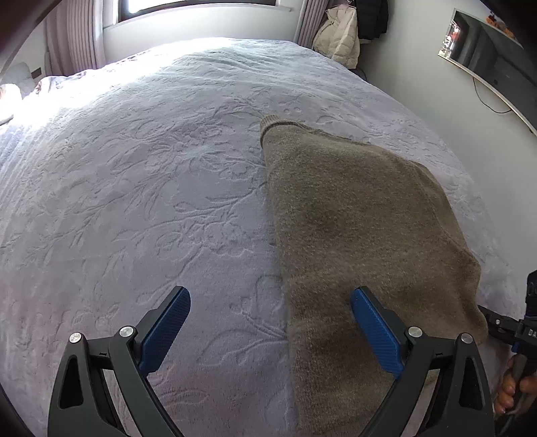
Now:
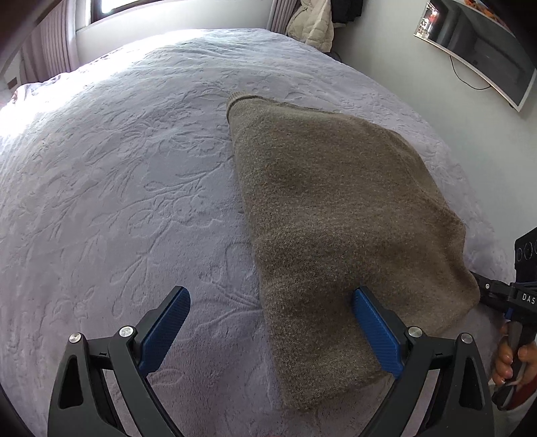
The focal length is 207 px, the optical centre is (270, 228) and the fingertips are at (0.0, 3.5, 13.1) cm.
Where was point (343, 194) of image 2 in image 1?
[374, 238]
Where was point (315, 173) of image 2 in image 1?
[349, 215]
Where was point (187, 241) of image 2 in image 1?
[218, 270]
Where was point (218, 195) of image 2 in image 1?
[250, 224]
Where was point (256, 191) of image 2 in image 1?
[292, 231]
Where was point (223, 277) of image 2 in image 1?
[253, 308]
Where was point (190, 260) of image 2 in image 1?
[221, 289]
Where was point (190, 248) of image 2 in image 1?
[221, 277]
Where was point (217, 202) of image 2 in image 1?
[249, 232]
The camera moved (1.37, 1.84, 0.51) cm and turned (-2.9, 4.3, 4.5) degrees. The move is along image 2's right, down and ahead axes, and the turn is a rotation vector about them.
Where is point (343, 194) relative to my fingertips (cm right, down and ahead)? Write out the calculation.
Same point in image 1: (374, 238)
Lens distortion: small
Corrected for the turn = (374, 238) rotated by (2.9, -4.3, -4.5) degrees = (355, 220)
Parallax in y = 220 - 194 = 26 px
Pixels from centre = 220 - 228 = -8 px
Depth = (focal length * move down - pixels from centre * move ahead) / parallax = (207 * 1.84 - (-8) * 0.51) / 26 = (380.88 - (-4.08)) / 26 = 384.96 / 26 = 14.8 cm
Right of the camera: about 5.6 cm
Down from the camera: about -2.6 cm
Offset = (right, down, depth) - fingertips = (5.6, -2.6, 14.8) - (0.0, 3.5, 13.1) = (5.6, -6.1, 1.7) cm
Would closing now pinch that exact spot? no
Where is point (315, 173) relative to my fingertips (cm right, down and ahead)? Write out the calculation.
Same point in image 1: (349, 215)
Lens distortion: small
Corrected for the turn = (349, 215) rotated by (2.9, -4.3, -4.5) degrees = (330, 199)
Parallax in y = 199 - 173 = 26 px
Pixels from centre = 199 - 228 = -29 px
Depth = (focal length * move down - pixels from centre * move ahead) / parallax = (207 * 1.84 - (-29) * 0.51) / 26 = (380.88 - (-14.79)) / 26 = 395.67 / 26 = 15.2 cm
Right of the camera: about 3.5 cm
Down from the camera: about -4.3 cm
Offset = (right, down, depth) - fingertips = (3.5, -4.3, 15.2) - (0.0, 3.5, 13.1) = (3.5, -7.8, 2.1) cm
Would closing now pinch that exact spot? no
